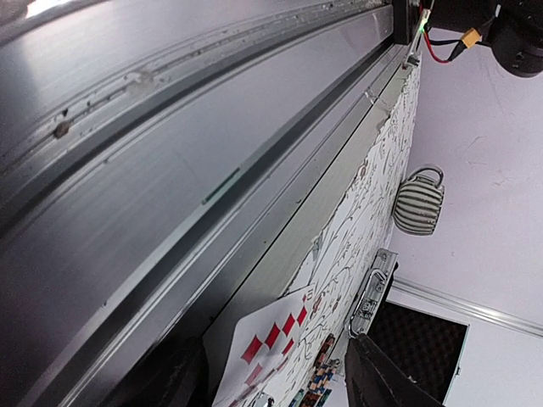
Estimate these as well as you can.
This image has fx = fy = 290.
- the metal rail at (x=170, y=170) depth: 1.9 in
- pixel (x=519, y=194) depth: 17.6 in
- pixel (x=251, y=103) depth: 2.4 in
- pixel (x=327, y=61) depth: 3.5 in
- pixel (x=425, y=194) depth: 15.9 in
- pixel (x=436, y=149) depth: 20.0 in
